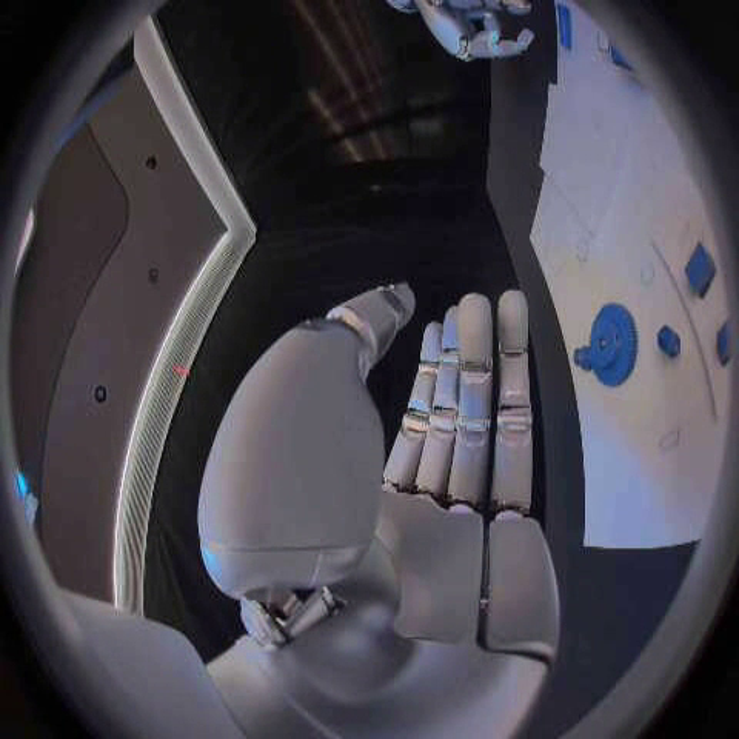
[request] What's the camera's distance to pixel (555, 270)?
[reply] 9.2 inches.
